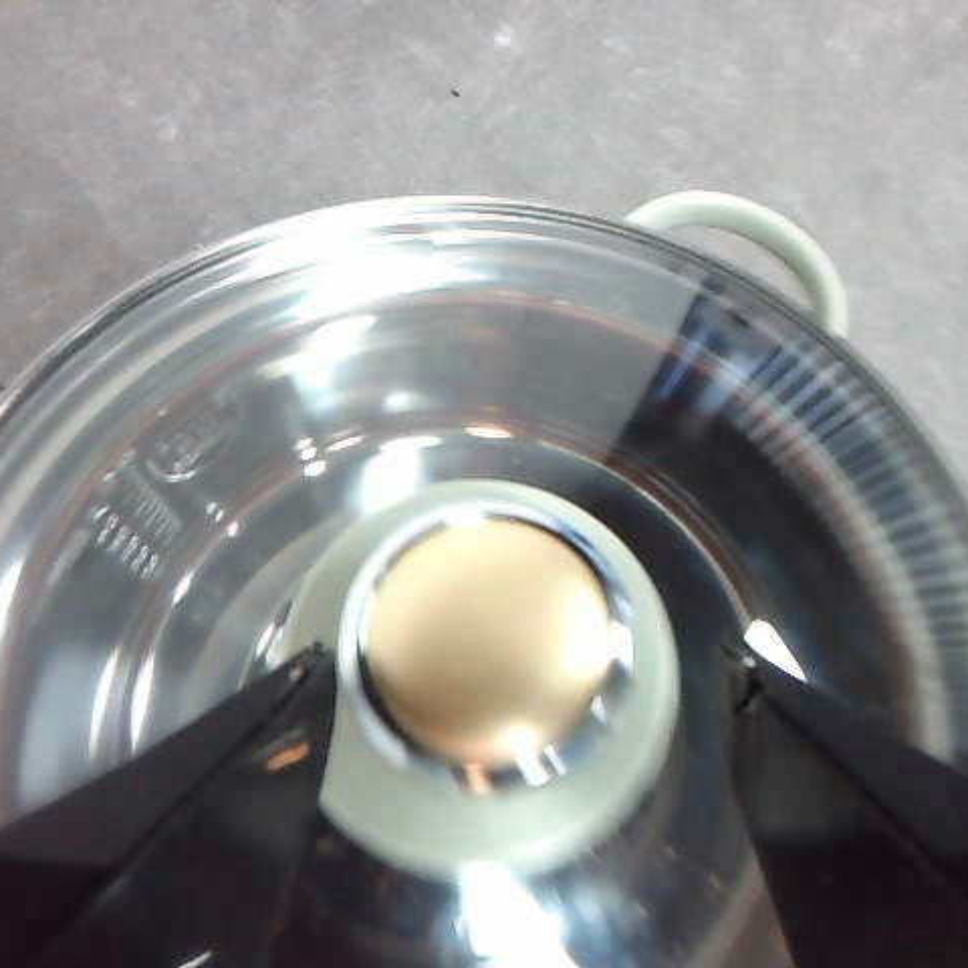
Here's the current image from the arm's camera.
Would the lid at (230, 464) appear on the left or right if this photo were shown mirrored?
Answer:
Right
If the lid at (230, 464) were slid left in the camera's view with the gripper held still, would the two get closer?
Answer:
No
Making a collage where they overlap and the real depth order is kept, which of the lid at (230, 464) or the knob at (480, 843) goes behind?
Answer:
The lid
